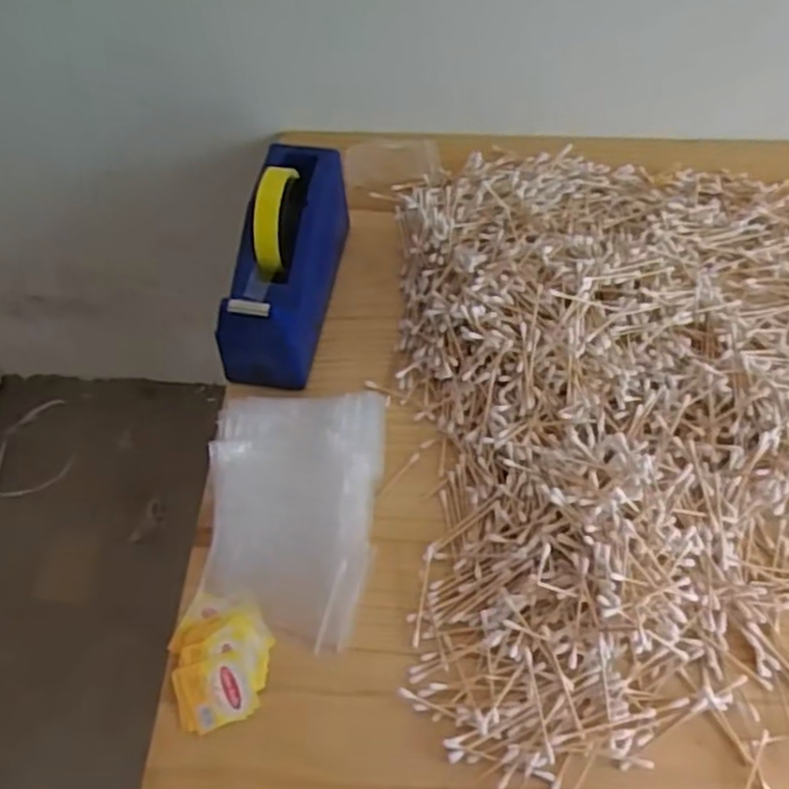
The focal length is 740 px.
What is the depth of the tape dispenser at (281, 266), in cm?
63.2
